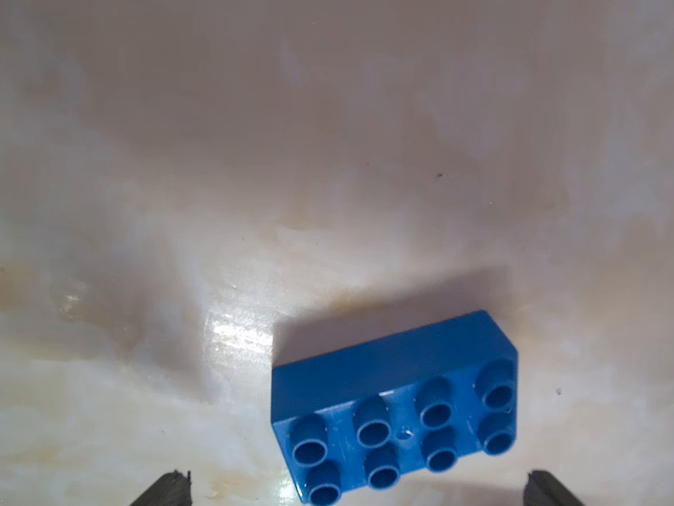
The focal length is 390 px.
Question: Please tell me the depth of the dark blue oblong brick as seen from the camera. No need to be exact.
Answer: about 10 centimetres

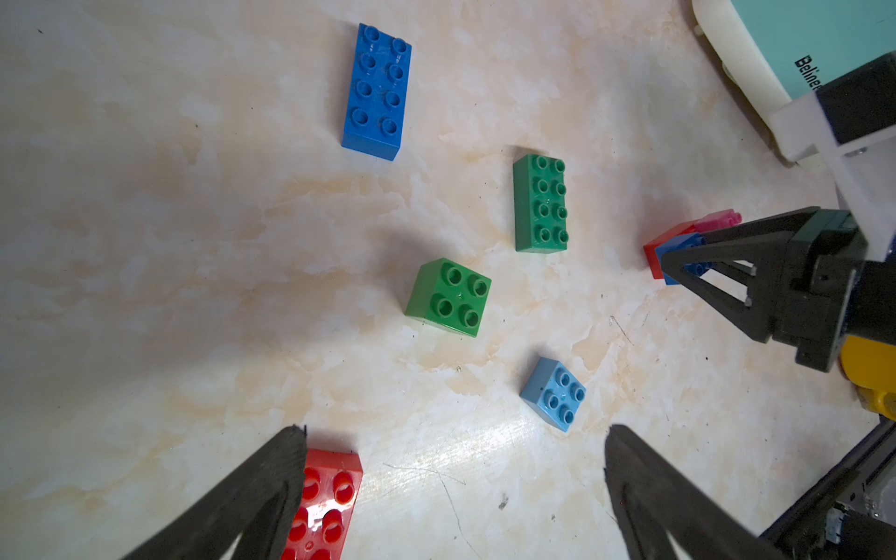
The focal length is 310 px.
Question: Please tell me the depth of the blue oblong brick at pixel (375, 91) as seen from the camera. No need to be exact.
Answer: about 18 centimetres

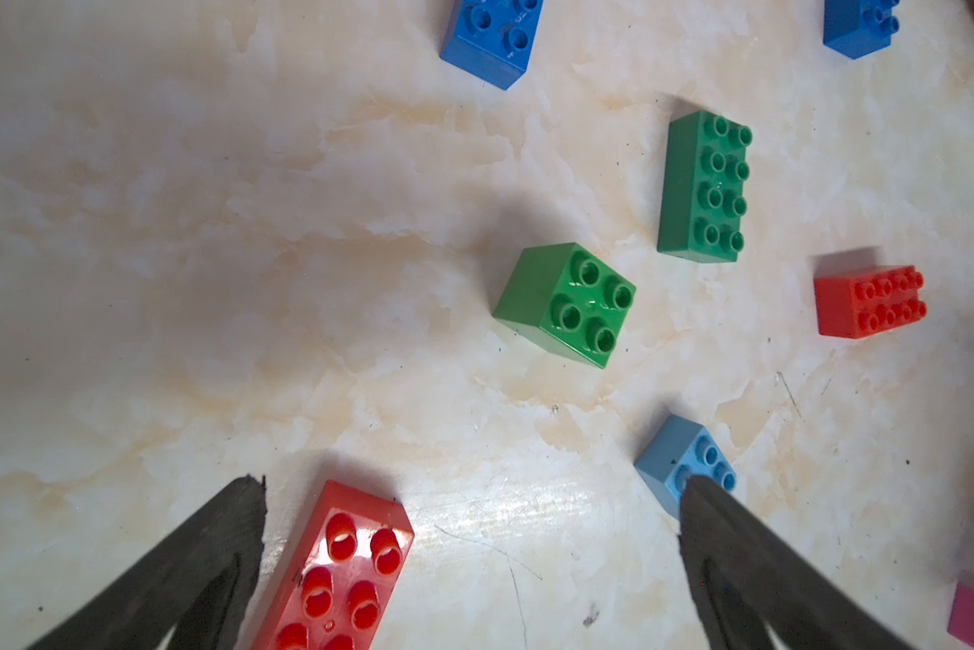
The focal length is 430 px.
Question: Please tell me the depth of the red oblong brick at pixel (337, 571) as seen from the camera. No need to be exact.
Answer: about 14 centimetres

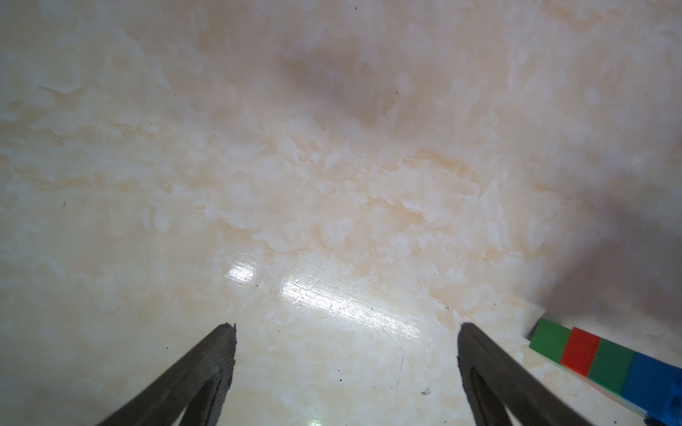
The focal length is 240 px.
Question: Please tell me the depth of the green block at pixel (605, 358) as seen from the camera. No need to be exact.
Answer: about 18 centimetres

